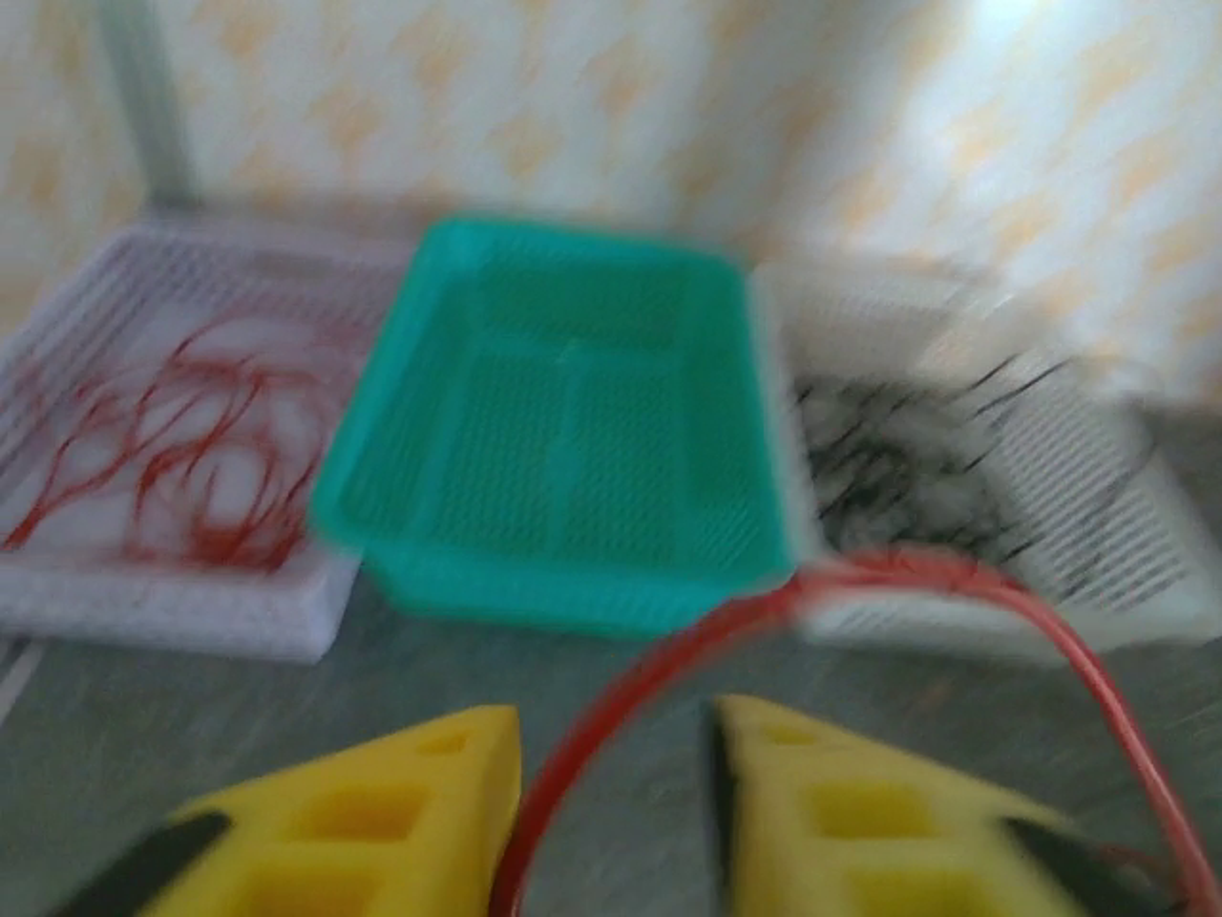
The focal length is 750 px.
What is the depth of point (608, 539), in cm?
53.0
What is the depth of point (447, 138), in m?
0.607
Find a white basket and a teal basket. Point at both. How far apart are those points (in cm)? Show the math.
White basket: at (159, 272), depth ~ 62.0 cm
Teal basket: at (548, 459), depth ~ 57.8 cm
Gap across the image ~ 36.3 cm
Depth gap = 62.0 - 57.8 = 4.2 cm
Distance = sqrt(gap across the image**2 + depth gap**2) = sqrt(36.3**2 + 4.2**2) = 36.5 cm
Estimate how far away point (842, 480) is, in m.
0.592
